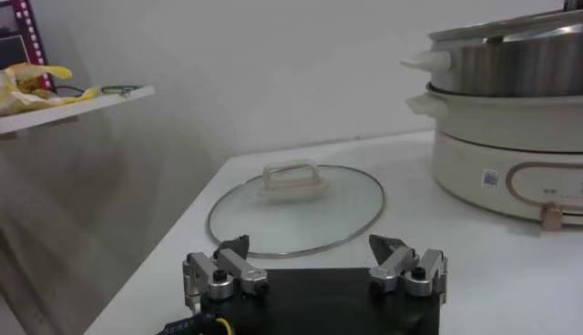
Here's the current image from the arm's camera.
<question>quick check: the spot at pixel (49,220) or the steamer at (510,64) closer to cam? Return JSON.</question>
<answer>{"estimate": "steamer at (510,64)"}</answer>
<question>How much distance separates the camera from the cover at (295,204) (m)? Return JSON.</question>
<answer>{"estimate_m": 0.49}</answer>
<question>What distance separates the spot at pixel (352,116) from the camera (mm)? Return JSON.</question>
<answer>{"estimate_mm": 734}</answer>
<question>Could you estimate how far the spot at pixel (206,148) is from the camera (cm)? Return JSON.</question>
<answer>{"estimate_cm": 80}</answer>
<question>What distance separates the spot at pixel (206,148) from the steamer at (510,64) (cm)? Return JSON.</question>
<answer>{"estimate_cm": 68}</answer>
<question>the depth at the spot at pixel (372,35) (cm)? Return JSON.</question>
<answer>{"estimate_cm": 66}</answer>
